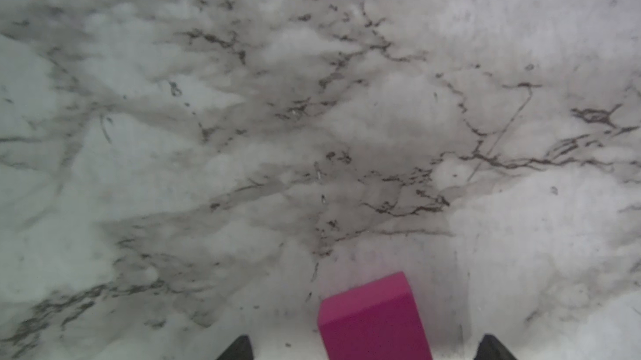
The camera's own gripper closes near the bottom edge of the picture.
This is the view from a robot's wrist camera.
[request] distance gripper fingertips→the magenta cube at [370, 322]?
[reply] Roughly 1.5 centimeters.
